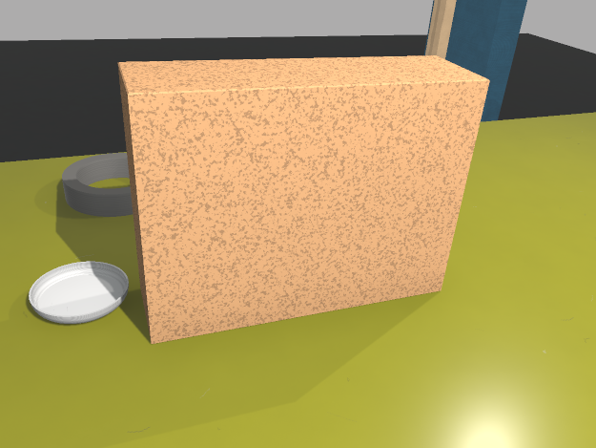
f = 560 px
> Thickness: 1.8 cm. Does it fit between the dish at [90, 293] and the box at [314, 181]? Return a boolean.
False
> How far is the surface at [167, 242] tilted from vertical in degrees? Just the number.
0
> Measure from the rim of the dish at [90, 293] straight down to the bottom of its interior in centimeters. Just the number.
0.9
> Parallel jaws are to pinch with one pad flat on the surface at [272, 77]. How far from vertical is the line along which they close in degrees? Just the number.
0
